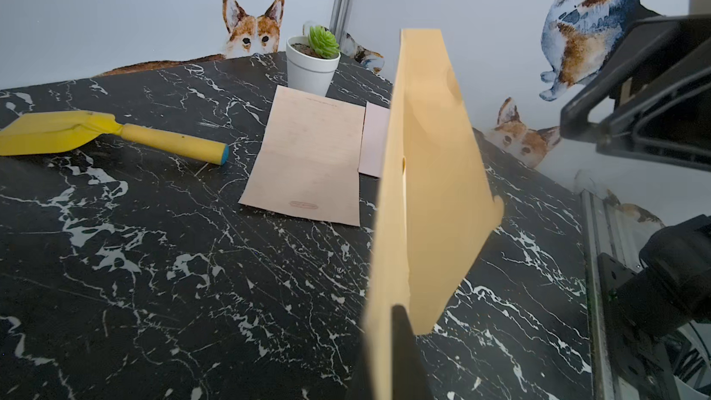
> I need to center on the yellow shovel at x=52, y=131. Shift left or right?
Left
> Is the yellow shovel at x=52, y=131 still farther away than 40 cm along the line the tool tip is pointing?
No
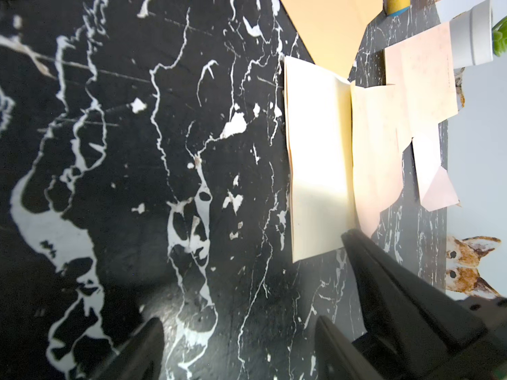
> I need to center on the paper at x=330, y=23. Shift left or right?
Right
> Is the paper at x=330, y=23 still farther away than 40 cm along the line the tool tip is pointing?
No
